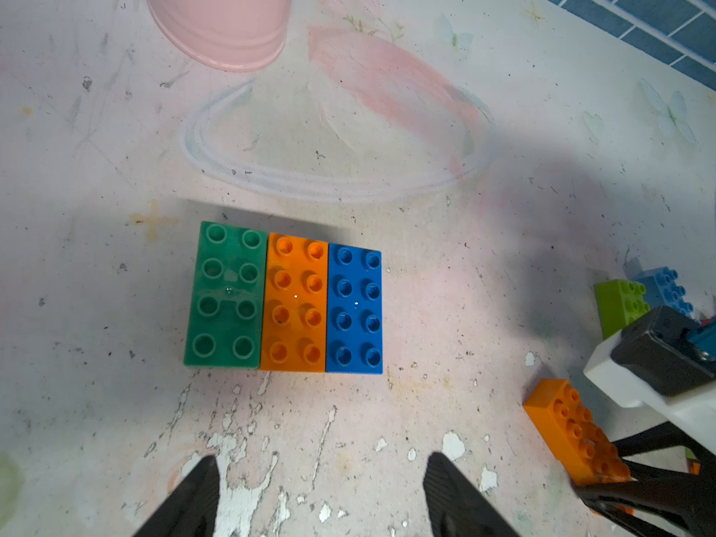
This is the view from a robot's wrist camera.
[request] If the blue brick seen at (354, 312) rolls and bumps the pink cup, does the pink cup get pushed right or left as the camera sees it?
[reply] Left.
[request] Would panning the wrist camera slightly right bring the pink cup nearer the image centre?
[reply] No.
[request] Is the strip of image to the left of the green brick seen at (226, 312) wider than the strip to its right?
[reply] No.
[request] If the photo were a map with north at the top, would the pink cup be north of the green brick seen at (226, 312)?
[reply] Yes.
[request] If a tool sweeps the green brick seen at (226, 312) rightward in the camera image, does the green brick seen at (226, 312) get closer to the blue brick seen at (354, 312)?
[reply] Yes.
